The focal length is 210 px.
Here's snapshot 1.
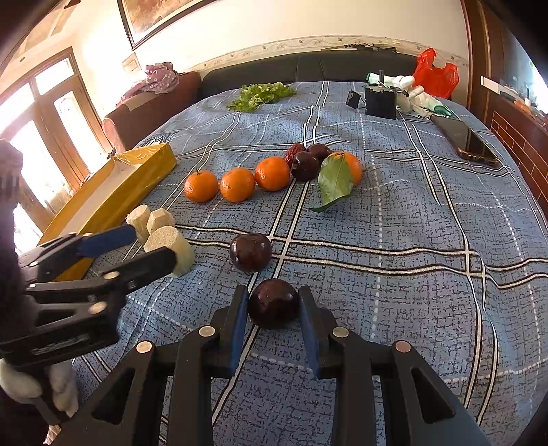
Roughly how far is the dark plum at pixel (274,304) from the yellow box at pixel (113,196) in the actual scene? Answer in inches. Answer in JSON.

{"answer_in": 9.7}

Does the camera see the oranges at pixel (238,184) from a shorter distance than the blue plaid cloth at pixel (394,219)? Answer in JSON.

{"answer": false}

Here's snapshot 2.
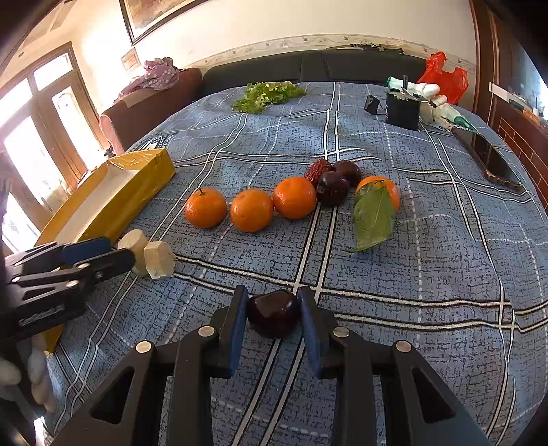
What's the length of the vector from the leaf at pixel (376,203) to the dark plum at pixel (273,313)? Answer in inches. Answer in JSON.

{"answer_in": 3.8}

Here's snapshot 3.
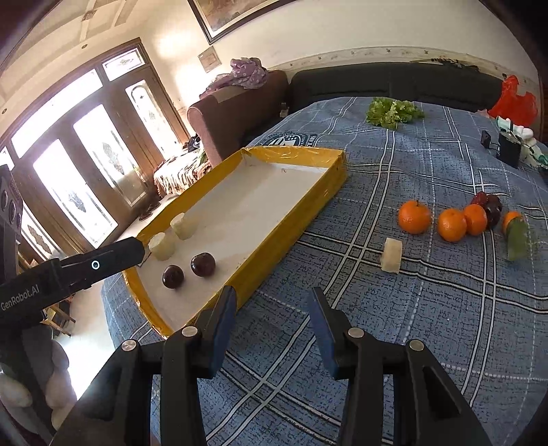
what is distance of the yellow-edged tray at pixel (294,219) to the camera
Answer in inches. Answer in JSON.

{"answer_in": 8.5}

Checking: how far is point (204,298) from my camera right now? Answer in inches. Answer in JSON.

{"answer_in": 8.7}

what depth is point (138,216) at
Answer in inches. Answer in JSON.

{"answer_in": 105.2}

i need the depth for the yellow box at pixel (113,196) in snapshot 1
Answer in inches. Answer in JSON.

{"answer_in": 8.4}

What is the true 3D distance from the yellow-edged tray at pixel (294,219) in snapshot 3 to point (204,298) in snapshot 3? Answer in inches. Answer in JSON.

{"answer_in": 5.1}

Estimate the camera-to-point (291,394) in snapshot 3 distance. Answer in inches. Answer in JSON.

{"answer_in": 5.0}

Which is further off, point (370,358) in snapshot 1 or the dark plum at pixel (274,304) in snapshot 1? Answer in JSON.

{"answer": "dark plum at pixel (274,304) in snapshot 1"}

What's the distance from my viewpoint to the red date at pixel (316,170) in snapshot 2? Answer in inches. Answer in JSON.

{"answer_in": 6.9}

